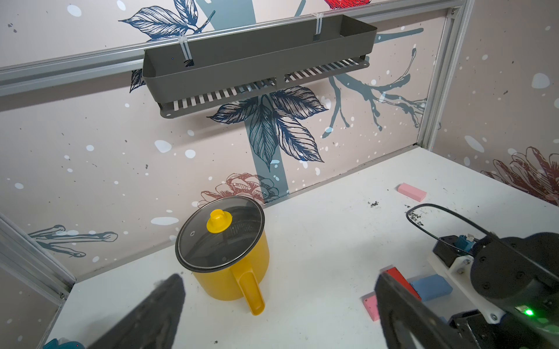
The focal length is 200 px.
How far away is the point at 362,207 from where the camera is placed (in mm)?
535

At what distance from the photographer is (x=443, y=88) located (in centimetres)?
64.8

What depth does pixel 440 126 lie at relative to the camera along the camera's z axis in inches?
27.73

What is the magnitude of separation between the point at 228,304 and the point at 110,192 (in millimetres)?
366

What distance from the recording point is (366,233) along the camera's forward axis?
18.47 inches

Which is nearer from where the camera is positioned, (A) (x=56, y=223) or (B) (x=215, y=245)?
(B) (x=215, y=245)

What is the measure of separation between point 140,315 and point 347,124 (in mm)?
648

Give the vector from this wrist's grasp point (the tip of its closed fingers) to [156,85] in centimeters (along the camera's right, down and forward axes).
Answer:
(-16.9, -16.1, 17.7)

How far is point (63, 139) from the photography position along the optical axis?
390 millimetres

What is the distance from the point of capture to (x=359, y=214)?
1.695ft

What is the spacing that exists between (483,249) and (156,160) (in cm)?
57.6

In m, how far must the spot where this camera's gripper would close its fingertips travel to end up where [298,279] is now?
0.353

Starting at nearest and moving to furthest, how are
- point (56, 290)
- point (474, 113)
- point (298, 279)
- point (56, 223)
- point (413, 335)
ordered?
point (413, 335) < point (298, 279) < point (56, 223) < point (56, 290) < point (474, 113)

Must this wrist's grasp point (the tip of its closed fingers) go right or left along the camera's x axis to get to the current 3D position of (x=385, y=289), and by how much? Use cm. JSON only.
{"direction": "right", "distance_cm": 4.8}

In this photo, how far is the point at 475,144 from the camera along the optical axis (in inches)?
24.26

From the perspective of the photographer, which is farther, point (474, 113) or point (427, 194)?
point (474, 113)

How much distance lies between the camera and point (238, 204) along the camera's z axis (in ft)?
1.404

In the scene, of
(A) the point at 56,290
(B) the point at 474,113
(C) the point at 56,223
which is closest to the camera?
(C) the point at 56,223

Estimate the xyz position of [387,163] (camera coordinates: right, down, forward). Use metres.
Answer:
(0.376, -0.024, 0.674)

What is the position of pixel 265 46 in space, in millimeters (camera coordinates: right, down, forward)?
(-26, -240, 404)

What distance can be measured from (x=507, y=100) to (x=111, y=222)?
3.491 ft

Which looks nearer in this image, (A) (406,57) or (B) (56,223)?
(B) (56,223)

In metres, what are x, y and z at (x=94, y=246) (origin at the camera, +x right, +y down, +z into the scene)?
(-0.470, 0.182, 0.502)

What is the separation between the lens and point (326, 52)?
33.8 cm

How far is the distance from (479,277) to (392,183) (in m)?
0.443

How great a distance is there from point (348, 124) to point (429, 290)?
44.3cm

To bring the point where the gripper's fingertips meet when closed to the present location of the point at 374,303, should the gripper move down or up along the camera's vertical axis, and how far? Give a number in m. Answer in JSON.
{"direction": "down", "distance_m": 0.165}
